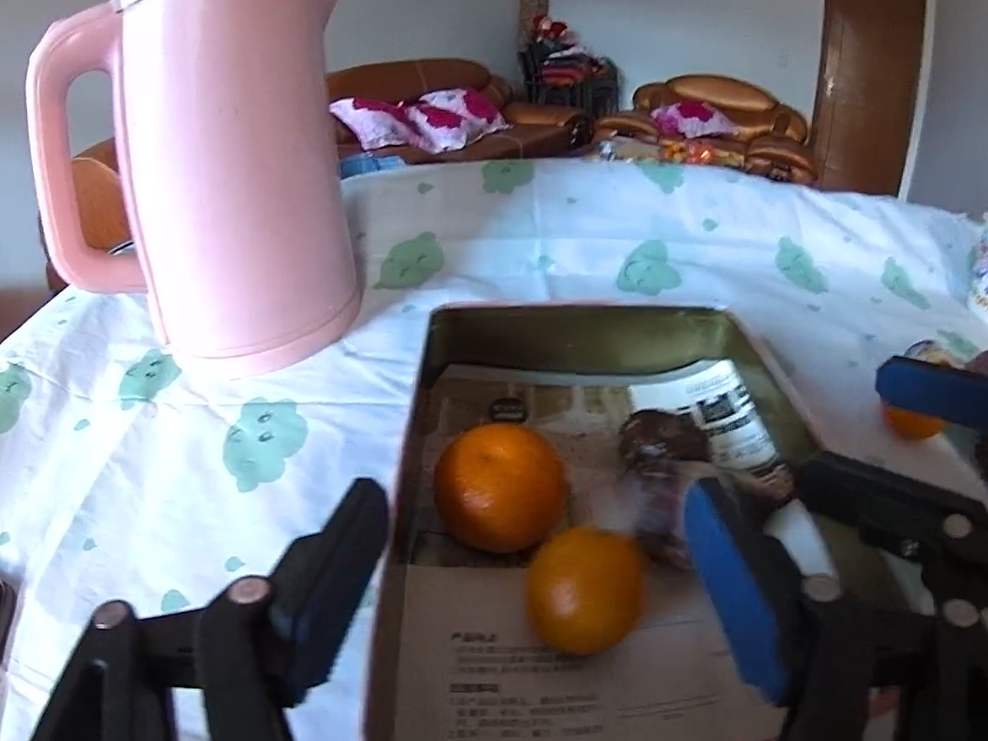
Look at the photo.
1. If paper is unrolled rightward across the image from beyond both, which of the orange at (499, 485) or the tall pink kettle vanishes under it second?
a) the orange b) the tall pink kettle
a
2. Does moving the tall pink kettle rightward, as the camera sees it, eat into the gap between it and the orange at (499, 485)?
a) no b) yes
b
